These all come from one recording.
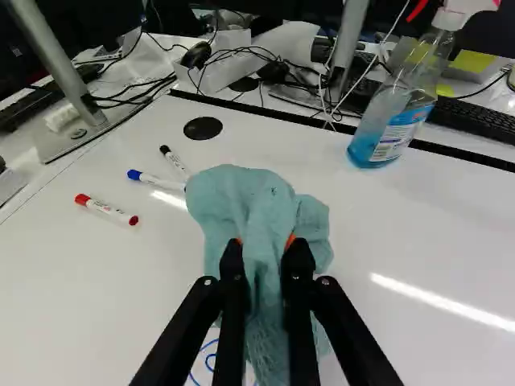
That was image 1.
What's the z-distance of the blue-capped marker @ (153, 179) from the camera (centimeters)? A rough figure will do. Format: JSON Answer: {"value_cm": 34}
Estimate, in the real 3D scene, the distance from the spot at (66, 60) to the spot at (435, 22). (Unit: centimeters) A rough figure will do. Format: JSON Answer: {"value_cm": 67}
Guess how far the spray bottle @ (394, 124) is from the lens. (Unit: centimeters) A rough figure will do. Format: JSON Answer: {"value_cm": 29}
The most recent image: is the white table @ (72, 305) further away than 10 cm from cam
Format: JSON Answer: {"value": true}
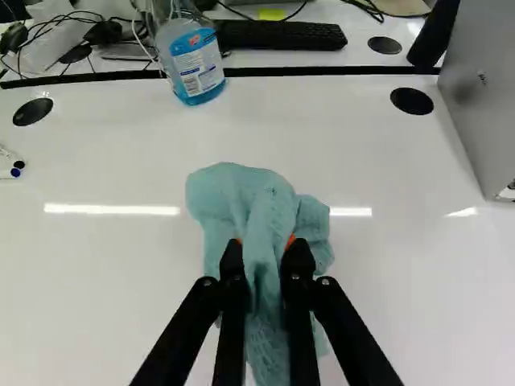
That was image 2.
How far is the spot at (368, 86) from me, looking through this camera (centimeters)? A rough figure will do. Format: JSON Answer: {"value_cm": 43}
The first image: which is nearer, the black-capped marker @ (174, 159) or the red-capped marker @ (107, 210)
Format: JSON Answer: {"value": "red-capped marker"}
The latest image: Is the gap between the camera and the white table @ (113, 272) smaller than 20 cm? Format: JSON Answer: {"value": false}
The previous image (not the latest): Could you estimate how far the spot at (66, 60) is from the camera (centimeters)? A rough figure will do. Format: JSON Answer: {"value_cm": 40}
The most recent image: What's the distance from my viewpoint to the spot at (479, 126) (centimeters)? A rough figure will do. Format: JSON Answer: {"value_cm": 30}
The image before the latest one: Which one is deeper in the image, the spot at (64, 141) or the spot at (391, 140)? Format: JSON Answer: {"value": "spot at (64, 141)"}
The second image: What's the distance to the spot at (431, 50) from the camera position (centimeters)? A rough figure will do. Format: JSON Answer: {"value_cm": 42}
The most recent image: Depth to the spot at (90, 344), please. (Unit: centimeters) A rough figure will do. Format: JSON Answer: {"value_cm": 22}
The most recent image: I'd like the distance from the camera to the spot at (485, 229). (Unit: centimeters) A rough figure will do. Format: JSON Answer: {"value_cm": 27}
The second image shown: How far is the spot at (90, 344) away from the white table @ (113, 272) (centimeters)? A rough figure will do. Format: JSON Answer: {"value_cm": 8}
